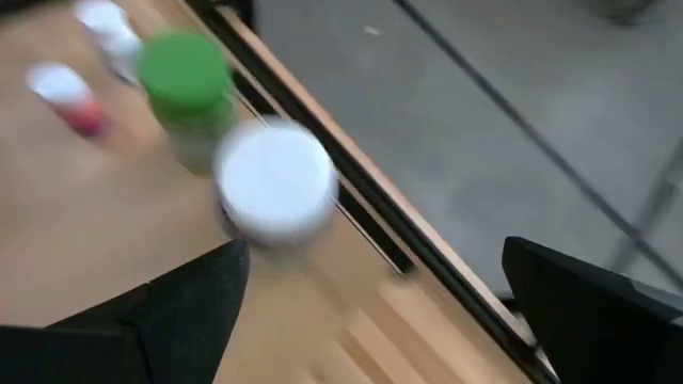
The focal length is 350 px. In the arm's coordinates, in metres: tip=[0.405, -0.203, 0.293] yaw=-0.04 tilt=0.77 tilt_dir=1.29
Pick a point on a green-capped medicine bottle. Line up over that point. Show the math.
Green-capped medicine bottle: pixel (188, 74)
Spot straight below the gripper: (299, 309)
Offset right in the picture: about -0.084 m
Offset up in the picture: about 0.100 m
Picture right, in the arm's axes = (cos(yaw), sin(yaw)) = (cos(-0.04), sin(-0.04)) = (0.999, -0.040)
Picture up, in the arm's axes = (-sin(yaw), cos(yaw)) = (0.040, 0.999)
Move = offset right * picture right + offset up * picture up = -0.084 * (0.999, -0.040) + 0.100 * (0.040, 0.999) = (-0.080, 0.103) m
Target = tip + move = (0.405, -0.203) + (-0.080, 0.103) = (0.325, -0.100) m
Length of the move = sqrt((-0.080)^2 + 0.103^2) = 0.130 m
Lined up already (within 0.02 m)? 0.130 >= 0.02, so no
